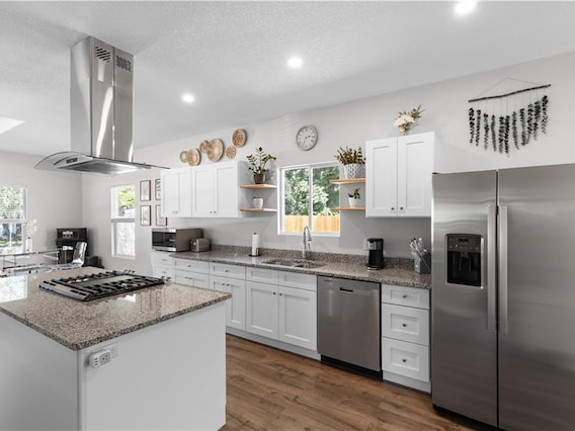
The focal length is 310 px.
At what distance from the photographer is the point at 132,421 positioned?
149 centimetres

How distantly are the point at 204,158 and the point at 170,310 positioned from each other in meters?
3.40

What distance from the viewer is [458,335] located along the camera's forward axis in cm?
216

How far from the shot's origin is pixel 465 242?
7.07 feet

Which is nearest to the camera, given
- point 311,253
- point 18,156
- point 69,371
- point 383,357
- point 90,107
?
point 69,371

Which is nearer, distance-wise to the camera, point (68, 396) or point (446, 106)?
point (68, 396)

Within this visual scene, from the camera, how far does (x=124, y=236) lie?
608cm

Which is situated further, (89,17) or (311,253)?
(311,253)

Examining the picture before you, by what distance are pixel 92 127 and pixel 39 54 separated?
79 cm

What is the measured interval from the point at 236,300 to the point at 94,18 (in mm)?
2818

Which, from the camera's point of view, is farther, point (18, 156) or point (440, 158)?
point (18, 156)

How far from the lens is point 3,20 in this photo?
1.93 m

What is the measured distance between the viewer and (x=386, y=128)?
321 centimetres

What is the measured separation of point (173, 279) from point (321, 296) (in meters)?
2.29

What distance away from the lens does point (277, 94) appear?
3.22 m

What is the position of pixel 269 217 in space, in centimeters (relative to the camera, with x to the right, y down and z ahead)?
(-24, 2, 408)

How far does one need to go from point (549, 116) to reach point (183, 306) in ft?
9.97

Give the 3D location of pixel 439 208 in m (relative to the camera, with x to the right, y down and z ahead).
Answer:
(1.09, -0.05, 2.25)

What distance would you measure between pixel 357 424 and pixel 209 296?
134cm

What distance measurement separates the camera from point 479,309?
2.08 m

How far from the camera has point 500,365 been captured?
201 centimetres

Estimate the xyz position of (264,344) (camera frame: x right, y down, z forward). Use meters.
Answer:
(-0.25, 1.41, 3.42)

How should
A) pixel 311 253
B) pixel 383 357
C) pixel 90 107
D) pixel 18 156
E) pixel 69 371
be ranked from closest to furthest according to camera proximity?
pixel 69 371 → pixel 90 107 → pixel 383 357 → pixel 311 253 → pixel 18 156
